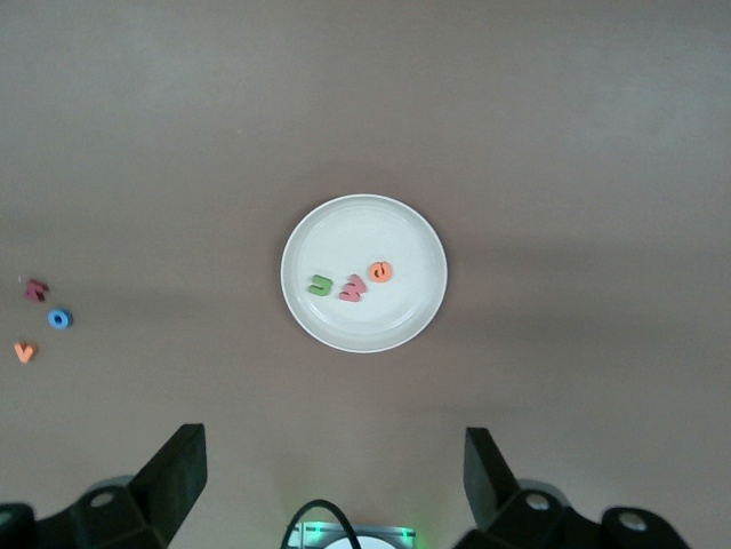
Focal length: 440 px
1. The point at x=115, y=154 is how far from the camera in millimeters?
508 millimeters
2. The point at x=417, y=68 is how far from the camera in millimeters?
482 millimeters
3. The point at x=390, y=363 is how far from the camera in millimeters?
589 millimeters
